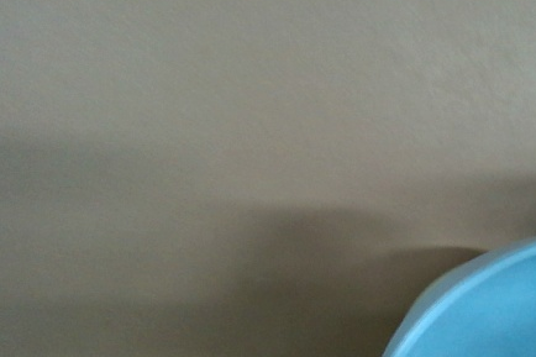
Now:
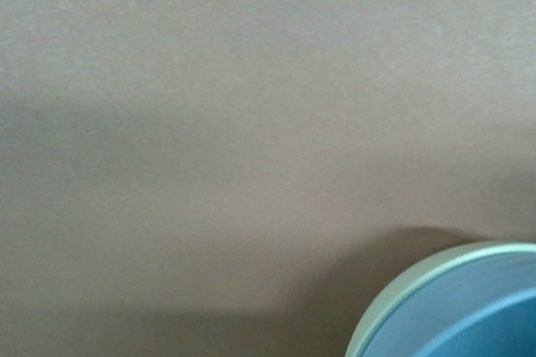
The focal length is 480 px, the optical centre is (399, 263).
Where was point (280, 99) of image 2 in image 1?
[351, 155]
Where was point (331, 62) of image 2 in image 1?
[387, 128]
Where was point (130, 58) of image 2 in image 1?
[248, 130]
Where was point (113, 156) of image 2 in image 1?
[231, 198]
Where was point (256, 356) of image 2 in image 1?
[326, 346]
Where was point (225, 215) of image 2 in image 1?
[308, 239]
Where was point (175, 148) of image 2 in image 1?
[276, 192]
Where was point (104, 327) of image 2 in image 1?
[216, 325]
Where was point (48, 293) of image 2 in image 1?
[178, 299]
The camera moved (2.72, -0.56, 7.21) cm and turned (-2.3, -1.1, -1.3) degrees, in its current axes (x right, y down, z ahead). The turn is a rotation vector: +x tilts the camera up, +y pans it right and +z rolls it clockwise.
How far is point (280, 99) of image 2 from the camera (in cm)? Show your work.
Same point in image 1: (351, 155)
Lens distortion: small
With the camera's turn undone = (351, 155) rotated by (2.3, 1.1, 1.3) degrees = (363, 134)
Disparity in x = 363 - 280 = 83 px
Pixels from centre = 363 - 399 = -36 px
Depth = (focal length * move right - pixels from centre * move ahead) / disparity = (480 * 2.72 - (-36) * 7.21) / 83 = (1305.6 - (-259.56)) / 83 = 1565.16 / 83 = 18.9 cm
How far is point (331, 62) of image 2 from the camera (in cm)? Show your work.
Same point in image 1: (387, 128)
Lens distortion: small
With the camera's turn undone = (387, 128) rotated by (2.3, 1.1, 1.3) degrees = (399, 107)
Disparity in x = 399 - 331 = 68 px
Pixels from centre = 399 - 399 = 0 px
Depth = (focal length * move right - pixels from centre * move ahead) / disparity = (480 * 2.72 - 0 * 7.21) / 68 = (1305.6 - 0) / 68 = 1305.6 / 68 = 19.2 cm
